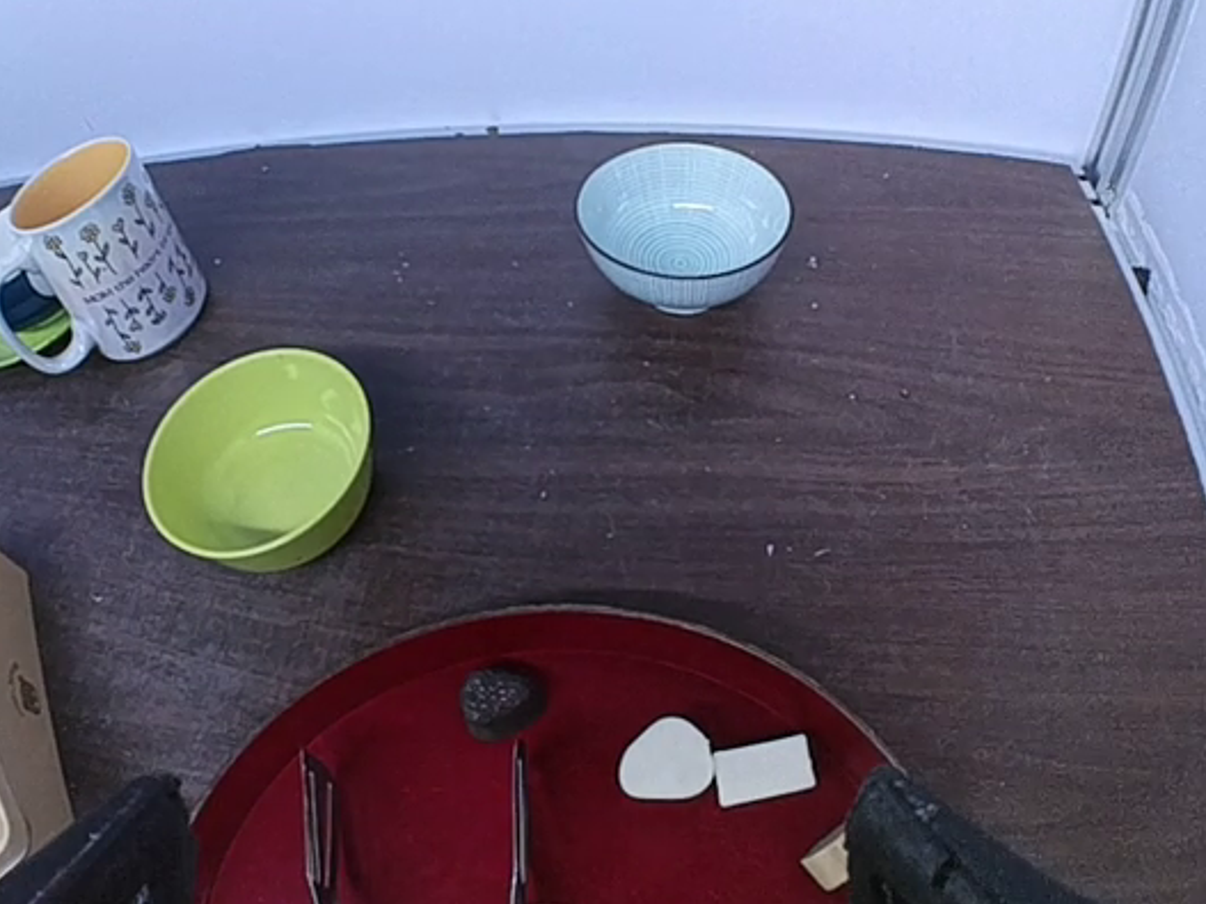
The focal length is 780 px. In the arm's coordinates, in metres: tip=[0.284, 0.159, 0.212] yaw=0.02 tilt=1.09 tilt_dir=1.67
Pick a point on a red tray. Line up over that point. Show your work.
Red tray: at (637, 882)
Going straight down, the gripper lands at: (604, 895)
Gap right in the image: about 0.012 m
Gap up in the image: about 0.005 m
Image right, in the arm's axes = (cos(yaw), sin(yaw)) = (cos(0.02), sin(0.02)) = (1.000, 0.020)
Image up, in the arm's axes = (-sin(yaw), cos(yaw)) = (-0.020, 1.000)
Move = gap right * image right + gap up * image up = 0.012 * (1.000, 0.020) + 0.005 * (-0.020, 1.000) = (0.012, 0.005) m
New position = tip + move = (0.284, 0.159) + (0.012, 0.005) = (0.296, 0.164) m
Length of the move = sqrt(0.012^2 + 0.005^2) = 0.013 m
Already lined up (within 0.02 m)? 0.013 < 0.02, so yes
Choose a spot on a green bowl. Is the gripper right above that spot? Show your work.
Green bowl: at (255, 477)
Going straight down, the gripper lands at: (604, 895)
Gap right in the image: about -0.159 m
Gap up in the image: about 0.197 m
Image right, in the arm's axes = (cos(yaw), sin(yaw)) = (cos(0.02), sin(0.02)) = (1.000, 0.020)
Image up, in the arm's axes = (-sin(yaw), cos(yaw)) = (-0.020, 1.000)
Move = gap right * image right + gap up * image up = -0.159 * (1.000, 0.020) + 0.197 * (-0.020, 1.000) = (-0.163, 0.194) m
New position = tip + move = (0.284, 0.159) + (-0.163, 0.194) = (0.121, 0.353) m
Length of the move = sqrt((-0.163)^2 + 0.194^2) = 0.253 m
Lined up (within 0.02 m)? 0.253 >= 0.02, so no
